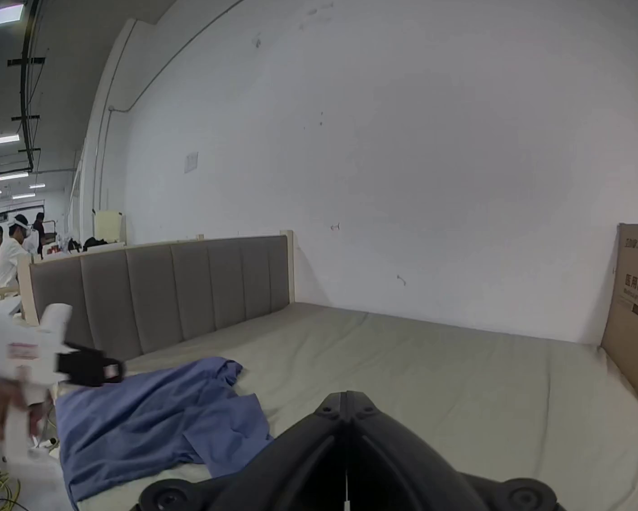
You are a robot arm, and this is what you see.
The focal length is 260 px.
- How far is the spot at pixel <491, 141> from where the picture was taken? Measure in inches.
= 31.7
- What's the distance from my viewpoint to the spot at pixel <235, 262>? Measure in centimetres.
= 104.1
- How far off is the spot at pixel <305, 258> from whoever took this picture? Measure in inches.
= 53.1
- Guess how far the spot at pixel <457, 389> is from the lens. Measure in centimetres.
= 49.7
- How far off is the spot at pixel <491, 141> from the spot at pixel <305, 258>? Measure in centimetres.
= 103.4
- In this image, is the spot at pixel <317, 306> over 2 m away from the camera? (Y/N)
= N.
